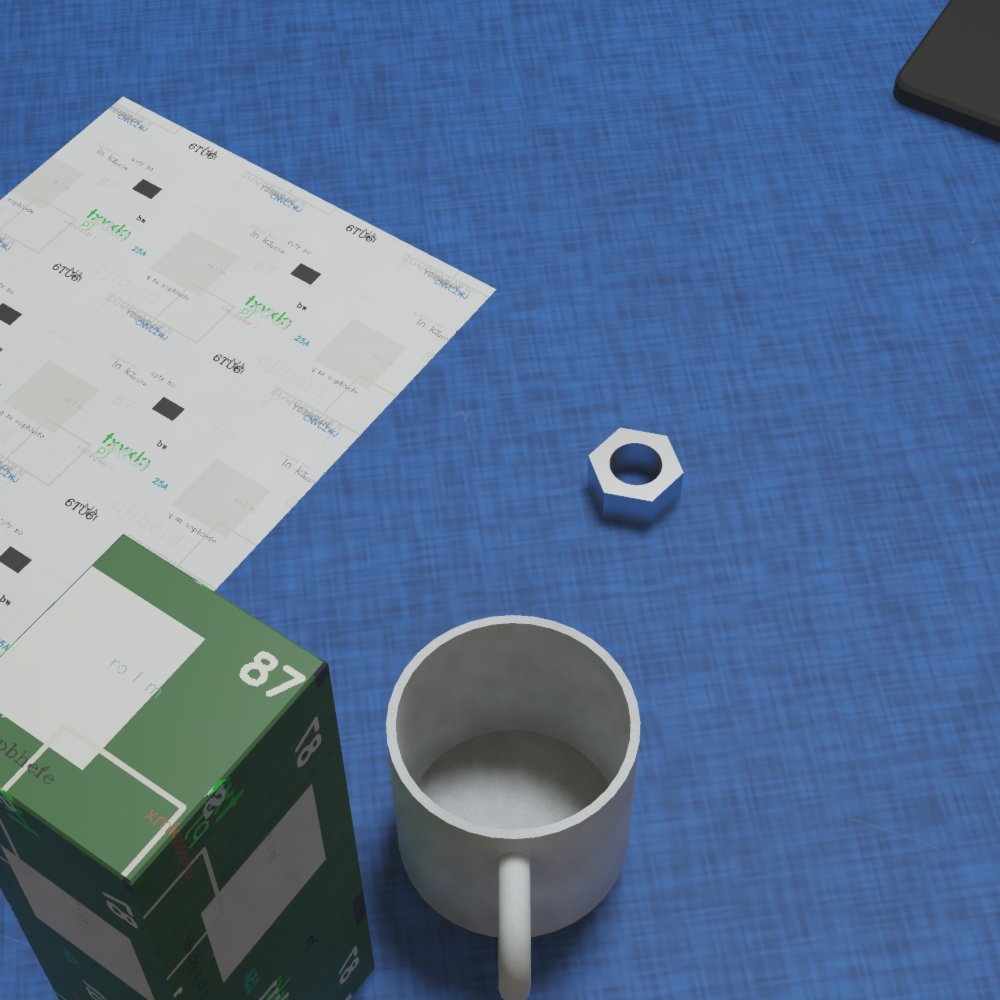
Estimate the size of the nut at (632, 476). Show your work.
Real span ~ 3.6 cm
Edge pixels: (588, 468), (681, 485)
Span in the image = sqrt((681 - 588)**2 + (485 - 468)**2) = 95 px
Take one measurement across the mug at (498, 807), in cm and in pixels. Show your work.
Real span ~ 7.5 cm
Edge pixels: (395, 807), (631, 807)
Span in the image = 631 - 395 = 236 px
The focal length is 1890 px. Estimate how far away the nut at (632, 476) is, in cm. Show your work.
Distance = focal length * real span / span in the image = 1890 * 3.6 / 95 = 71.6 cm
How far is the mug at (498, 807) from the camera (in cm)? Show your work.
Distance = focal length * real span / span in the image = 1890 * 7.5 / 236 = 60.1 cm
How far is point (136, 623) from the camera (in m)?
0.473
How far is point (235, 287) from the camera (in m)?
0.802
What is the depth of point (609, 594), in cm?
71.0
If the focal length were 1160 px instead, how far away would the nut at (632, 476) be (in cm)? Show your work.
Distance = focal length * real span / span in the image = 1160 * 3.6 / 95 = 44.0 cm
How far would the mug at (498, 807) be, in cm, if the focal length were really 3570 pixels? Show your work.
Distance = focal length * real span / span in the image = 3570 * 7.5 / 236 = 113.5 cm
